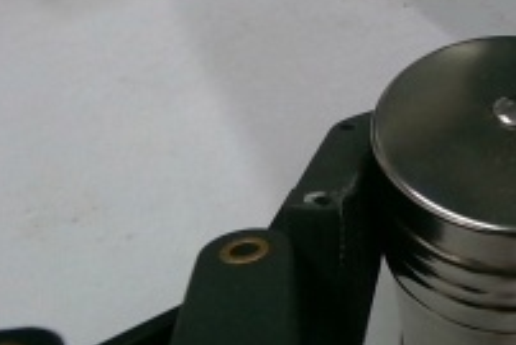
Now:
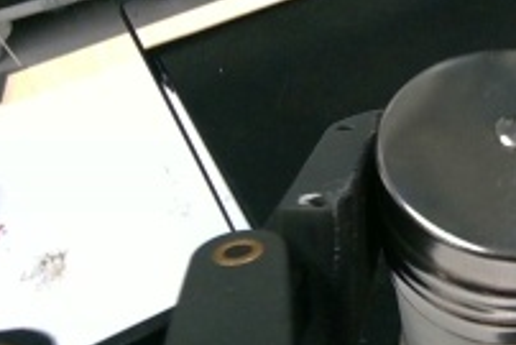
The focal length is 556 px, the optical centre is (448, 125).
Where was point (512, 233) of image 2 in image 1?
moved
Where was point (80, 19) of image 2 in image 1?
out of view
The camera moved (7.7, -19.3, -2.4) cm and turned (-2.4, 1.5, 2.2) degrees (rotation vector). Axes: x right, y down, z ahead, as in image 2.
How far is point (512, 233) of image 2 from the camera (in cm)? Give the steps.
Match in image 1: it moved, so can't triangulate
Depth by eye ≈ 6.0 cm
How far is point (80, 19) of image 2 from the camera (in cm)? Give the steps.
Match in image 1: out of view, so can't triangulate
Depth by eye ≈ 168.6 cm
